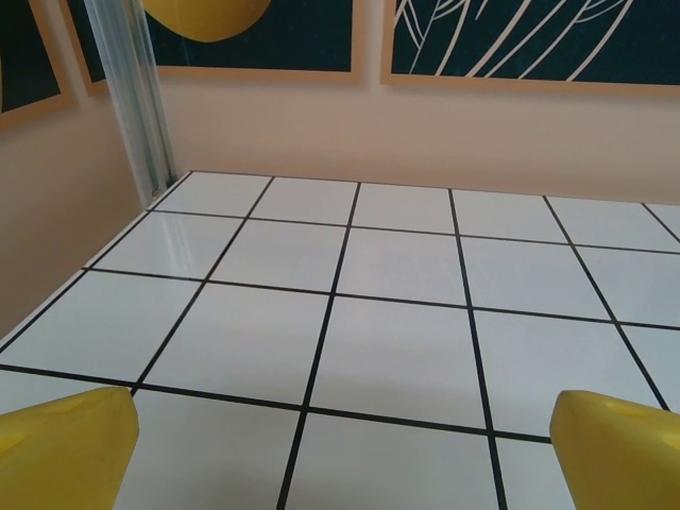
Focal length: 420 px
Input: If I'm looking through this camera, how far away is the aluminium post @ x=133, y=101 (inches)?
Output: 17.9in
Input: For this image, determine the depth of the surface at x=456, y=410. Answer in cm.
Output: 23.1cm
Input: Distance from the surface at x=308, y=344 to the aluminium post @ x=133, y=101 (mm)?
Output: 355mm
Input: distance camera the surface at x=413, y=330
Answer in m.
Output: 0.282m
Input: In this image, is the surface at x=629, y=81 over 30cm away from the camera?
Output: yep
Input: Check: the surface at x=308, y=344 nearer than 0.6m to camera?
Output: yep
